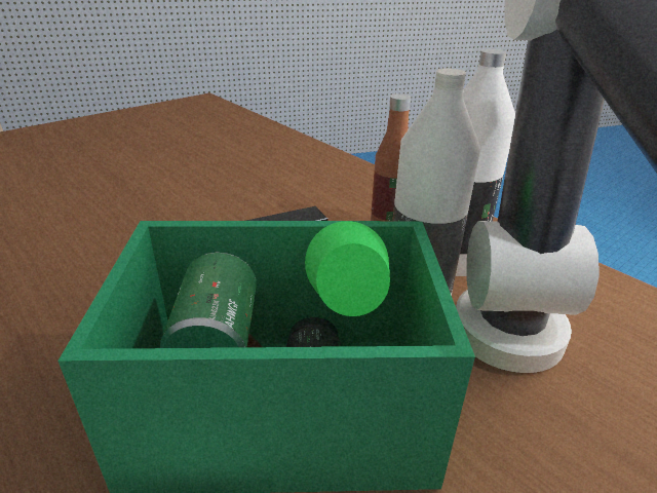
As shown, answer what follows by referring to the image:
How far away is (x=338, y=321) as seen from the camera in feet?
1.92

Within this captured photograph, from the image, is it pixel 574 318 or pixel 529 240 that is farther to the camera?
pixel 574 318

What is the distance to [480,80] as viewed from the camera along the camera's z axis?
605 mm

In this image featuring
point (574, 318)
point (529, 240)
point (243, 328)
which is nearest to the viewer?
point (243, 328)

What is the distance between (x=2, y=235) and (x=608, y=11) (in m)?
0.88

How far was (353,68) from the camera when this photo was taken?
9.147 feet

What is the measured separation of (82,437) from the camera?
48.7cm

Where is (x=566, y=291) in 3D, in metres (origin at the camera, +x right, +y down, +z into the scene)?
(0.255, 0.048, 0.521)

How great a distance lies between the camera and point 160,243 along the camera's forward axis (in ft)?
1.69

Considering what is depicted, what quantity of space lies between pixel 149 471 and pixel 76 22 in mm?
2441

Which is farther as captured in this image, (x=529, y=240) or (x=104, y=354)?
(x=529, y=240)

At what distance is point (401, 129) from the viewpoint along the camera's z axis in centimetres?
72.2

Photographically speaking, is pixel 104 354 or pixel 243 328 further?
pixel 243 328

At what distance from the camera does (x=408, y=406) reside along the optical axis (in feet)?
1.26

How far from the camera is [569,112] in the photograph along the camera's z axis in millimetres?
464

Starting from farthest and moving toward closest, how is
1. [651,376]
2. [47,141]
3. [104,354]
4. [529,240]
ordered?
[47,141]
[651,376]
[529,240]
[104,354]

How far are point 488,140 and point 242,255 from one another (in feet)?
1.11

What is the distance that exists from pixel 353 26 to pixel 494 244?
2.46 meters

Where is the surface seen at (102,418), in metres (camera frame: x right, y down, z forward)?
(-0.177, 0.134, 0.380)

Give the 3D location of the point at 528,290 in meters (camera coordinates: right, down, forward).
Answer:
(0.215, 0.047, 0.523)

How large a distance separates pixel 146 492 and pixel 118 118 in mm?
1112

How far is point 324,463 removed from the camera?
0.42 metres

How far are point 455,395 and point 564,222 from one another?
240 millimetres
